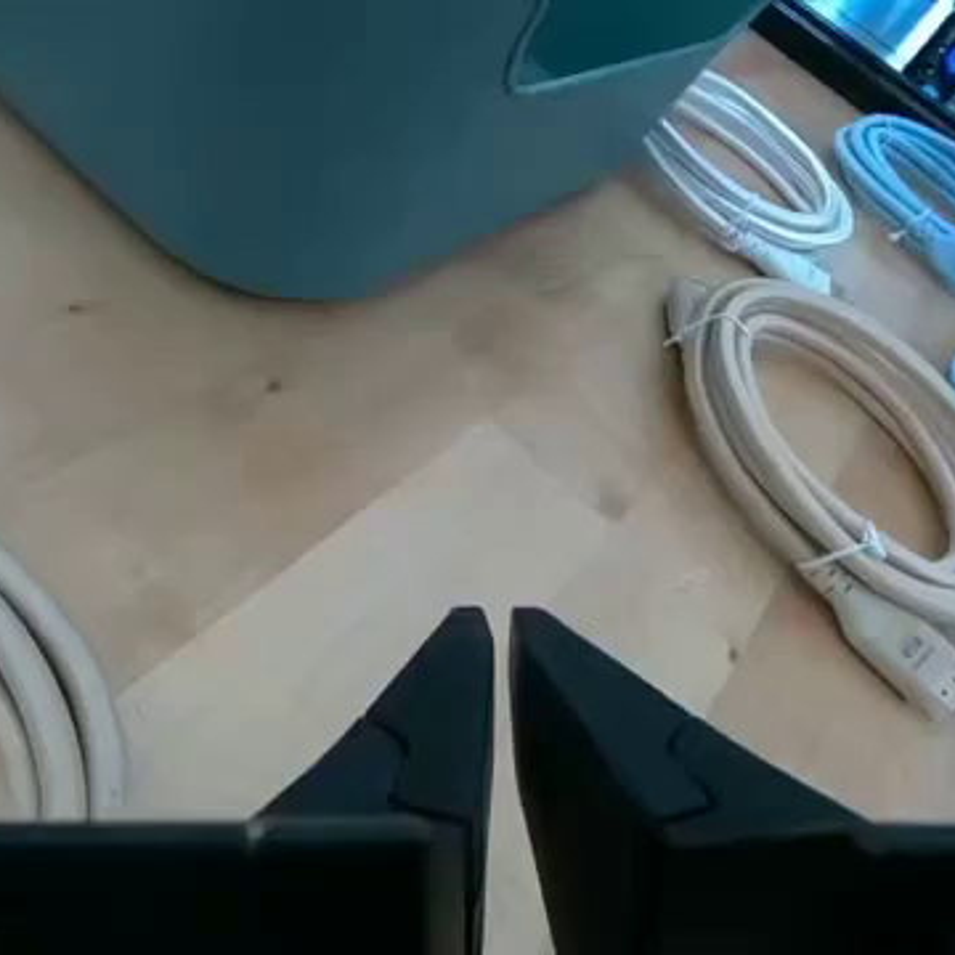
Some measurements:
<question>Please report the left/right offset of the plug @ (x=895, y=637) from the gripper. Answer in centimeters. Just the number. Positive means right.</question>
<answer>+13.2</answer>
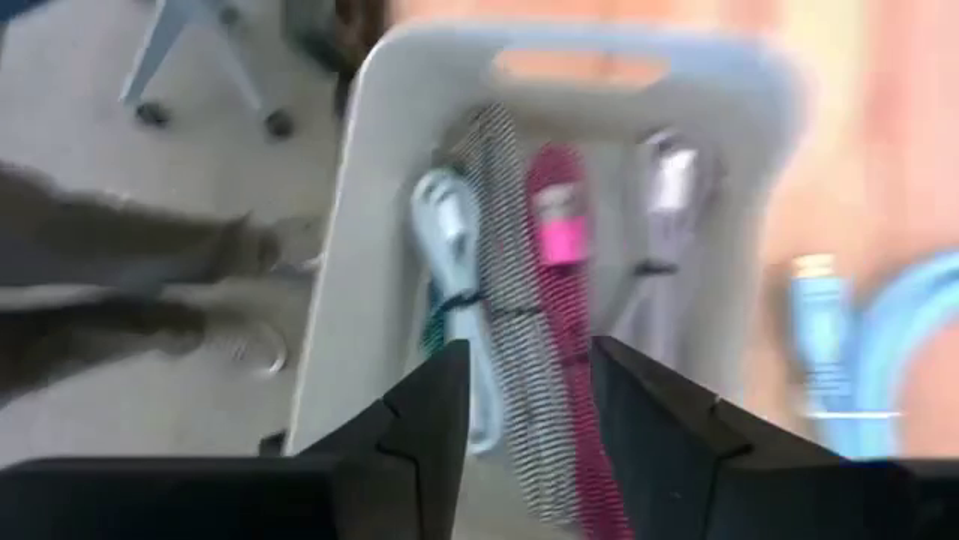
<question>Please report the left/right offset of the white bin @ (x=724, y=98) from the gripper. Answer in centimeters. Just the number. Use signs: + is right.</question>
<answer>+6.8</answer>
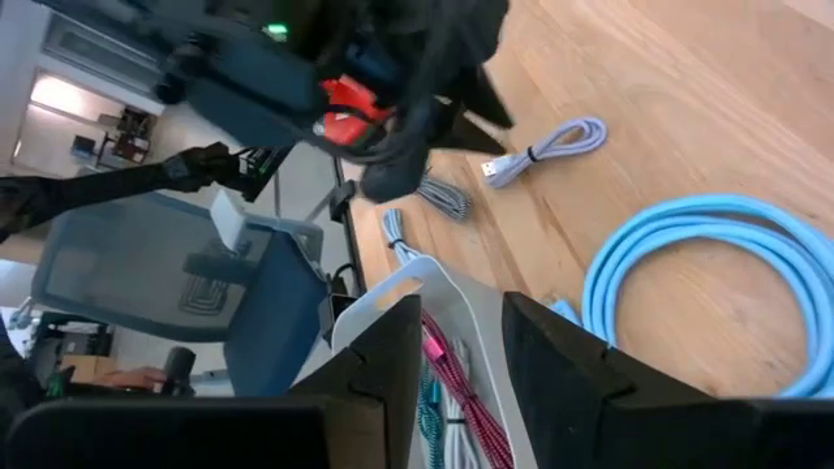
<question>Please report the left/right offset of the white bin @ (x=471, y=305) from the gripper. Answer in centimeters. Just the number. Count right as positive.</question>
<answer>+2.6</answer>
